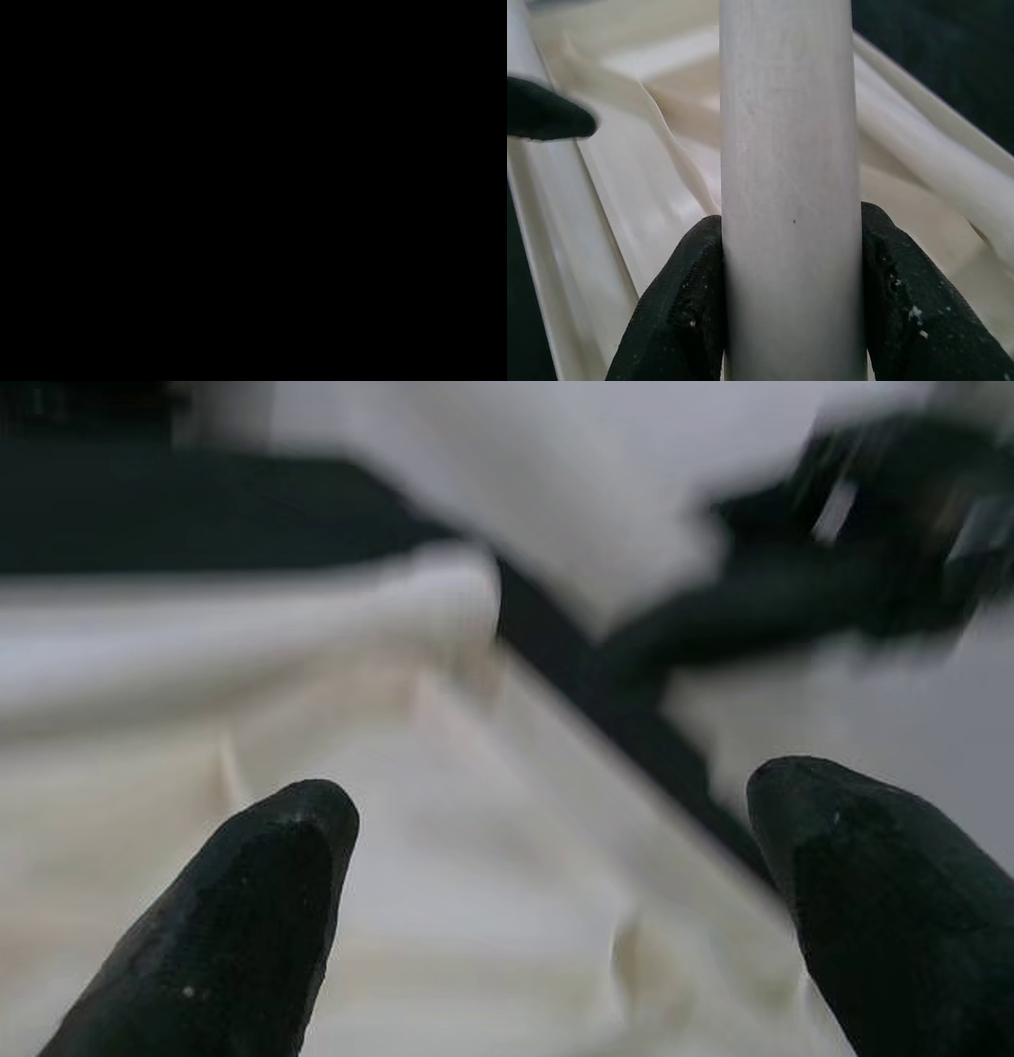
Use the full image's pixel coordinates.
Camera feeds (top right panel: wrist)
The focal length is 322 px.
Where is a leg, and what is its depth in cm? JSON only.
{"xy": [789, 182], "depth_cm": 6.8}
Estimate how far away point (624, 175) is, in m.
0.232
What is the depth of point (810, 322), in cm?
6.5
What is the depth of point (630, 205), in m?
0.223
